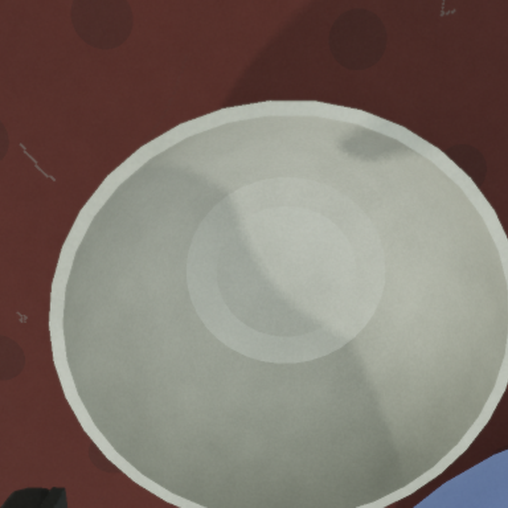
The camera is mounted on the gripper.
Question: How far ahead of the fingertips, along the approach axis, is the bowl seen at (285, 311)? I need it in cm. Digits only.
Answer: 8.9

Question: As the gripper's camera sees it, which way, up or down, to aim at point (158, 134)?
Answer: up

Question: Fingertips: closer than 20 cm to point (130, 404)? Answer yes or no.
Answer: Yes

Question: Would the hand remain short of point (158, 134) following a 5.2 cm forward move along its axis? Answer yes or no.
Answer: Yes

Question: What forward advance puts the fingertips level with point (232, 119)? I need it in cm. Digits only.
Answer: 4.4

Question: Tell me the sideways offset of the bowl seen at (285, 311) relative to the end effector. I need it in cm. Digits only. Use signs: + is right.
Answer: -1.0

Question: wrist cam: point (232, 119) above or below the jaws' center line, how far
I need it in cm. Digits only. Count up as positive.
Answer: 6.2

